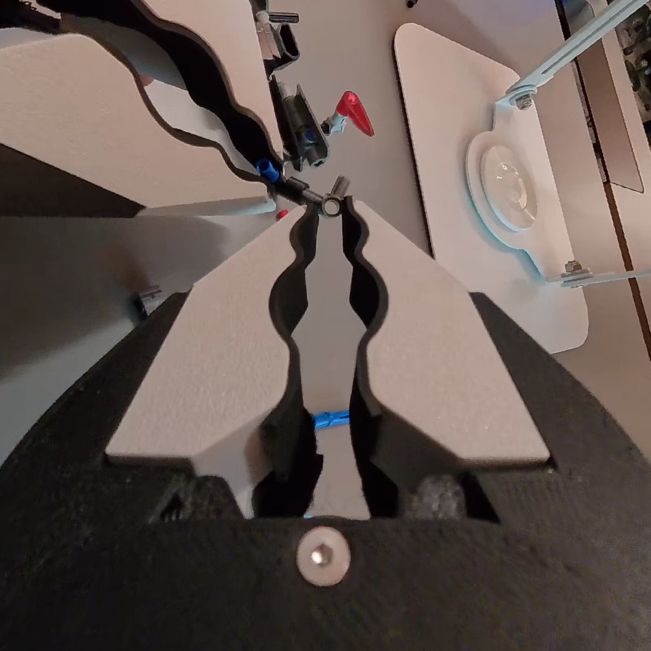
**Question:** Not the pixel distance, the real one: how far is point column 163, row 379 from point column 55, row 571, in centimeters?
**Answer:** approx. 2.9 cm

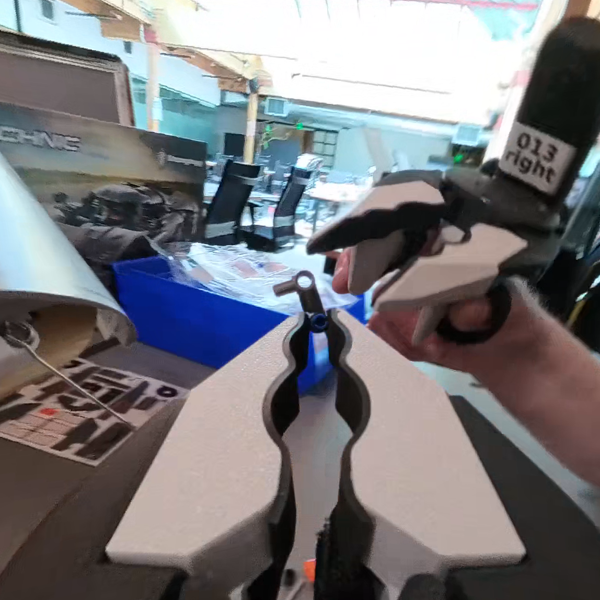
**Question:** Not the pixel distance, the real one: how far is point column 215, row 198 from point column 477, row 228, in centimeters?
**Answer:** approx. 225.2 cm

